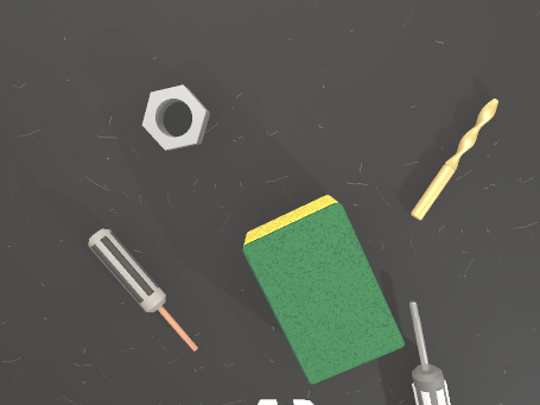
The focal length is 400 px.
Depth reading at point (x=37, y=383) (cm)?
26.4
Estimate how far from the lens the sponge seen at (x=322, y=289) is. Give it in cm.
21.4
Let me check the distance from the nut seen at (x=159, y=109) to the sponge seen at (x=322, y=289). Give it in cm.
13.5
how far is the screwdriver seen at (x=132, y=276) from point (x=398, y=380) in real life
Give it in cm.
18.5
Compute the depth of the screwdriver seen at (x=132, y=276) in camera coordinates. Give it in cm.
23.8
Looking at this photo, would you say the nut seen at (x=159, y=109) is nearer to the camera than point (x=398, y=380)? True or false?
True.
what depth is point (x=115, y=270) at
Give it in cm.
23.6
